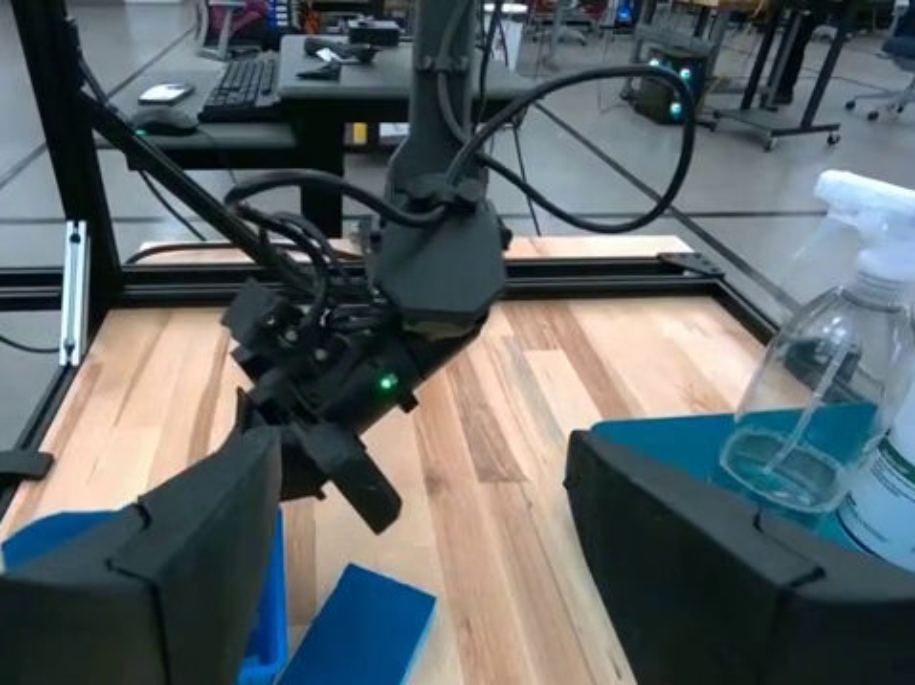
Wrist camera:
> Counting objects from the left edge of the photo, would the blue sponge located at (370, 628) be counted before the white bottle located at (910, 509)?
yes
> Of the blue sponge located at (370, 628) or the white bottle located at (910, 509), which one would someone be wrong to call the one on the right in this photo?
the blue sponge
